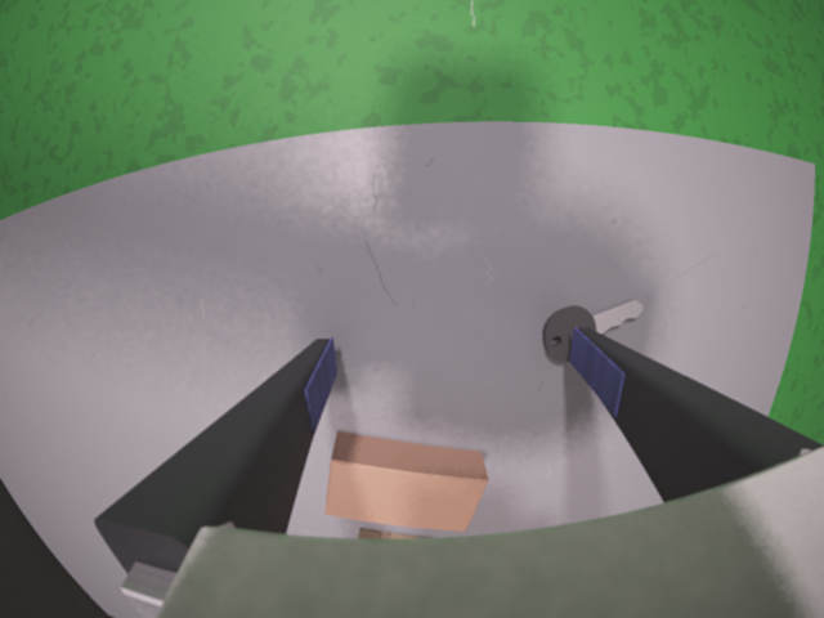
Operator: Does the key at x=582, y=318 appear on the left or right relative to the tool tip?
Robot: Right.
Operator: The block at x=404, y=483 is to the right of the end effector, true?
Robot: no
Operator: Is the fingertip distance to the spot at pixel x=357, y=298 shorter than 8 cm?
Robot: yes
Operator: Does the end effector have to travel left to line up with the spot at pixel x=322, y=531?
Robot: yes
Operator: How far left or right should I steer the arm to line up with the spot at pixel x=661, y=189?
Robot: Roughly 2.9 in right.
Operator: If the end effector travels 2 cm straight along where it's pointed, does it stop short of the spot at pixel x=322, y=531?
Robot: no
